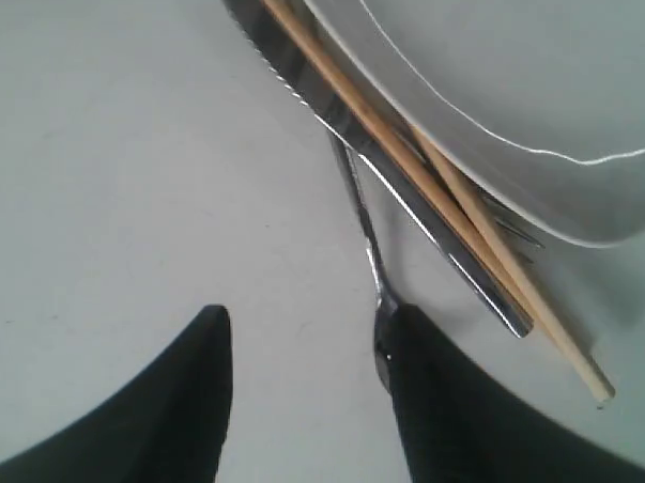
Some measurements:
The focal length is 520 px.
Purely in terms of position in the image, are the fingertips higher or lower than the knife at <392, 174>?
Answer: In the image, the fingertips appear lower than the knife at <392, 174>.
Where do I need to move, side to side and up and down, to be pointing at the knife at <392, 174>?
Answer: Shift 3.7 centimeters right and 0.3 centimeters up.
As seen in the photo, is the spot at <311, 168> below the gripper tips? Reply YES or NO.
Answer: NO.
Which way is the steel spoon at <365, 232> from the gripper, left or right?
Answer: Looks like right.
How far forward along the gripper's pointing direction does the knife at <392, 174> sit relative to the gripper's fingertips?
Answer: Close to 11.9 centimeters.
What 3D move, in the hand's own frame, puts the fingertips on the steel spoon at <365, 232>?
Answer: It's 2.5 centimeters right, 2.1 centimeters down and 11.0 centimeters forward in the gripper's frame.
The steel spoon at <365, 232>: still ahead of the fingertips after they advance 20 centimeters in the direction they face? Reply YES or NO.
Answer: NO
